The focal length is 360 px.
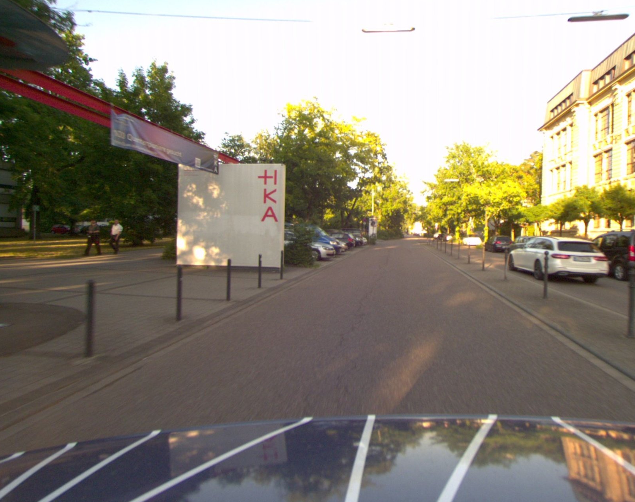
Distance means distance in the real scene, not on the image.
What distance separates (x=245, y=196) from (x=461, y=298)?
871 centimetres

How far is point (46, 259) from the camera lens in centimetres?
1810

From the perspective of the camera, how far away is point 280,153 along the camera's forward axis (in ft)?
86.2

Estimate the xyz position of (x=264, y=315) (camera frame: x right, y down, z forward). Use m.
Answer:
(-1.01, 1.32, 7.64)

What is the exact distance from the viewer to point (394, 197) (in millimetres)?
72355

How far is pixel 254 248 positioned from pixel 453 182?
37938 millimetres

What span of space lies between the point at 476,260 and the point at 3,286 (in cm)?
1841

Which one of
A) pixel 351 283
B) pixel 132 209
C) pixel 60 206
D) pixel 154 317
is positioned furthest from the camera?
pixel 60 206

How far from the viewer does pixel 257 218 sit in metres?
13.6

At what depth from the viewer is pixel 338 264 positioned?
59.4 feet

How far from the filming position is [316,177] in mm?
26941

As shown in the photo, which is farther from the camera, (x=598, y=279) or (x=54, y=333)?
(x=598, y=279)

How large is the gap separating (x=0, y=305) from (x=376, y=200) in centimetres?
6763

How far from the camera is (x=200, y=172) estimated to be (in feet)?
40.1

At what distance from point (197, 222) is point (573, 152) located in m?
42.7

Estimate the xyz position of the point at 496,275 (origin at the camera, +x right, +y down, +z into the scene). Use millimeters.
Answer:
(6393, 891, 11998)

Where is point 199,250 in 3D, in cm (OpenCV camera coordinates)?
(-424, -3, 1415)

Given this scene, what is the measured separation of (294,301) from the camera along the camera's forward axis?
9.00 m

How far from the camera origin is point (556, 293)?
8809 millimetres

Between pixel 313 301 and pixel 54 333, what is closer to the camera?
pixel 54 333

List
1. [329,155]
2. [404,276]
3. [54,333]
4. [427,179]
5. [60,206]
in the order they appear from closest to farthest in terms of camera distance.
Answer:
[54,333]
[404,276]
[329,155]
[60,206]
[427,179]

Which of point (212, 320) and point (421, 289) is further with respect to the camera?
point (421, 289)

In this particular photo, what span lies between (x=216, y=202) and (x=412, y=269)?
315 inches
